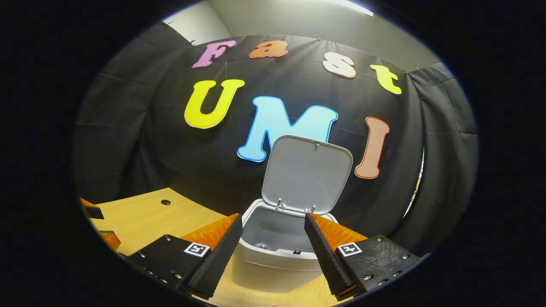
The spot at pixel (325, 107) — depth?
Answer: It's 0.467 metres away.
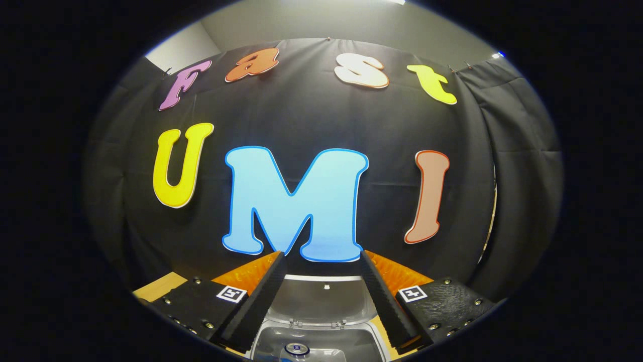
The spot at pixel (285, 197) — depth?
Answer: It's 0.329 metres away.
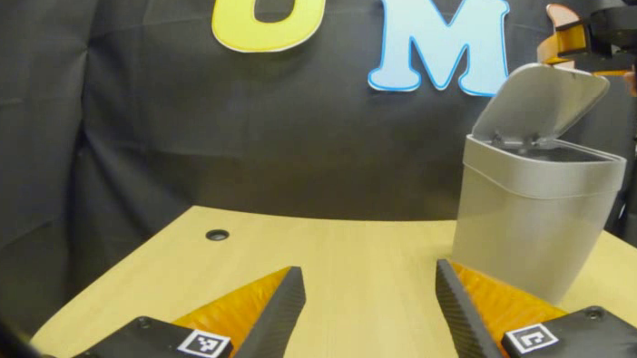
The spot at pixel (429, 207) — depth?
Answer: It's 0.755 metres away.
